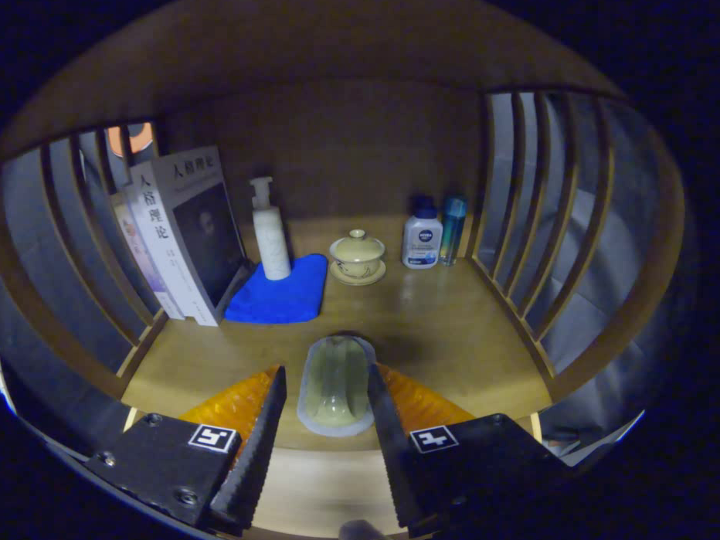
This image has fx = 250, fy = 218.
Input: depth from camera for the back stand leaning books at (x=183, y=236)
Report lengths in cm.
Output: In this image, the depth of the back stand leaning books at (x=183, y=236) is roughly 23.8 cm.
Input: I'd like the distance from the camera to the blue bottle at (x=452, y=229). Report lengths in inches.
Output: From where the picture was taken, the blue bottle at (x=452, y=229) is about 15.4 in away.
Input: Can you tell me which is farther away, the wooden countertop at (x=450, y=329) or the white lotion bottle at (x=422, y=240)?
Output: Of the wooden countertop at (x=450, y=329) and the white lotion bottle at (x=422, y=240), the more remote from the camera is the white lotion bottle.
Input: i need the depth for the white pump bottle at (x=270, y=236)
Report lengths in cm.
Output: Looking through the camera, the white pump bottle at (x=270, y=236) is about 35.3 cm away.
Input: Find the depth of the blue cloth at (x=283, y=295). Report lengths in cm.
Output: The blue cloth at (x=283, y=295) lies at roughly 34.1 cm from the camera.
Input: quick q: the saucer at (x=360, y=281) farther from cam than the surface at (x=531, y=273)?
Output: yes
